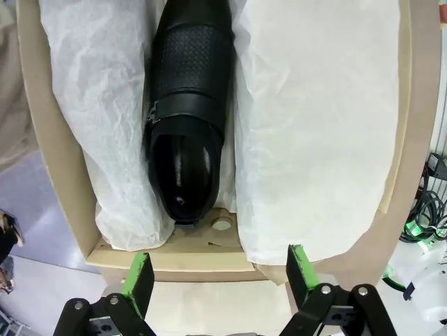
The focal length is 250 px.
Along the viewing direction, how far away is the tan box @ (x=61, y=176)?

9.7 inches

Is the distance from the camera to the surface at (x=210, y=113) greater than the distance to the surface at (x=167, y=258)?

No

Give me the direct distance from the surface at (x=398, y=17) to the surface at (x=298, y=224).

9.0 inches

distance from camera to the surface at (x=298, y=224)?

9.8 inches

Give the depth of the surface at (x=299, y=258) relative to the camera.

4.6 inches

